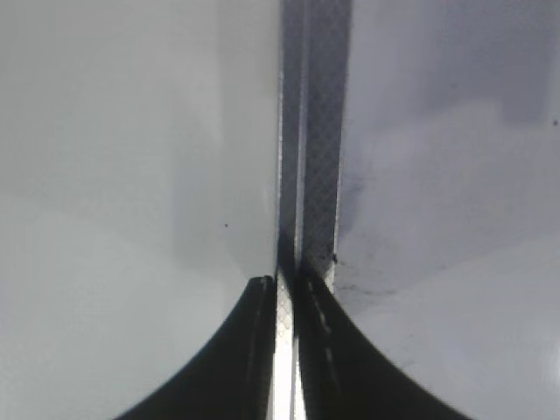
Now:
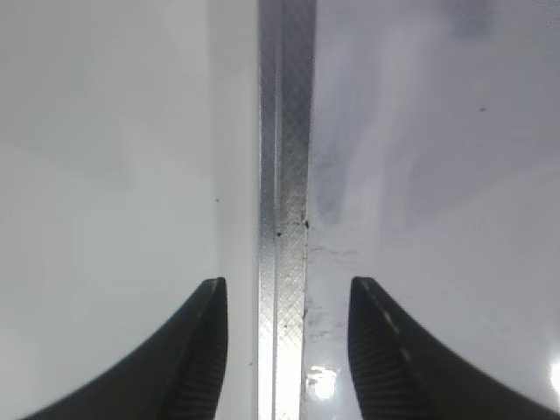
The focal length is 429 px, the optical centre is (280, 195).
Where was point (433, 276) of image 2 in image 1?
[485, 319]
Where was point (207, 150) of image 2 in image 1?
[216, 171]
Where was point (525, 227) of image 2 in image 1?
out of view
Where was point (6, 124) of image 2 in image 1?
out of view
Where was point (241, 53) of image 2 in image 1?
[257, 53]
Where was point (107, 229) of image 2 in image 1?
[96, 263]
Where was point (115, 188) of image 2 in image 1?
[106, 215]
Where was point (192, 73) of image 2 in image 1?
[198, 78]
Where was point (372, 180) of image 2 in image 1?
[415, 207]
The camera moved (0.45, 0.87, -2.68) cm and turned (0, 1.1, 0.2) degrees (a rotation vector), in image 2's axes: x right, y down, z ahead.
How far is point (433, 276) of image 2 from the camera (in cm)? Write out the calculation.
Same point in image 1: (485, 319)
Lens distortion: small
Corrected for the turn = (485, 319) rotated by (0, -1.1, -0.2) degrees = (475, 317)
Shift in x = 475 - 433 = 42 px
Pixels from centre = 475 - 280 = 195 px
Depth = (focal length × move right - pixels from centre × move ahead) / shift = (429 × 0.45 - 195 × (-2.68)) / 42 = (193.05 - (-522.6)) / 42 = 715.65 / 42 = 17.0 cm
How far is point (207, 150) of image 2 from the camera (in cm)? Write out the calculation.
Same point in image 1: (216, 171)
Lens distortion: small
Corrected for the turn = (216, 171) rotated by (0, -1.1, -0.2) degrees = (207, 171)
Shift in y = 171 - 150 = 21 px
Pixels from centre = 171 - 195 = -24 px
Depth = (focal length × move down - pixels from centre × move ahead) / shift = (429 × 0.87 - (-24) × (-2.68)) / 21 = (373.23 - 64.32) / 21 = 308.91 / 21 = 14.7 cm
